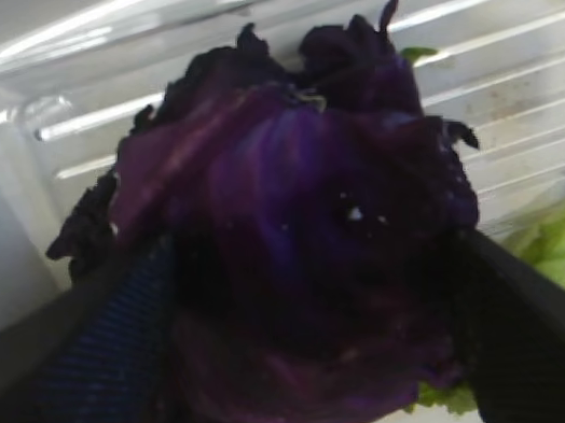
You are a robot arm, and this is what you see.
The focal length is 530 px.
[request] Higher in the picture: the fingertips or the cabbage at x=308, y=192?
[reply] The cabbage at x=308, y=192
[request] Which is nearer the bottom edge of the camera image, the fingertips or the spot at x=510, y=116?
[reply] The fingertips
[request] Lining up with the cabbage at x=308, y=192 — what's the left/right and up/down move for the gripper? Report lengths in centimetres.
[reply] Left by 0.1 cm and up by 2.3 cm
